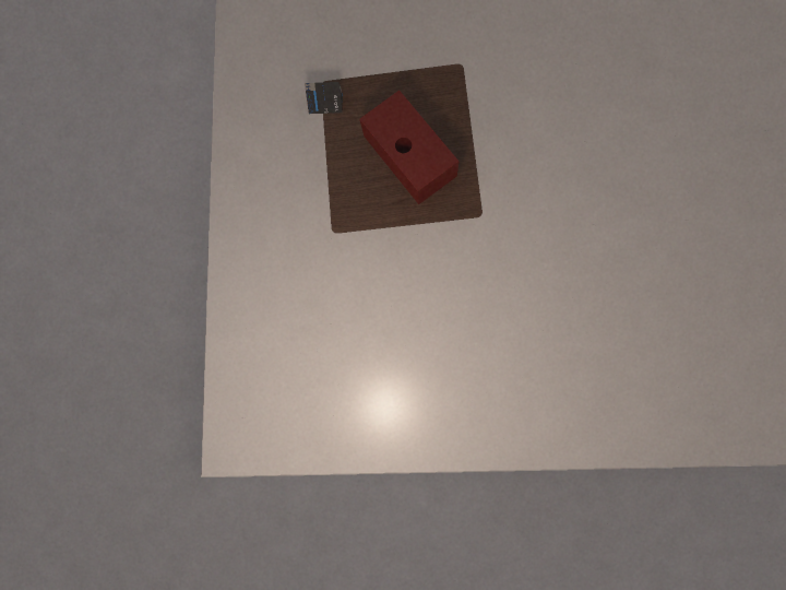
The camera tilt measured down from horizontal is 80 degrees.
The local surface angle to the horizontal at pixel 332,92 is 44 degrees.
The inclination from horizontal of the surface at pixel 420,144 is 0 degrees.
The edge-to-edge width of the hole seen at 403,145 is 3 cm.
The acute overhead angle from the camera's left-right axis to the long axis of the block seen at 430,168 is 53 degrees.
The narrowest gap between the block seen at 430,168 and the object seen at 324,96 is 6 cm.
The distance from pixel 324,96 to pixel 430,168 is 25 cm.
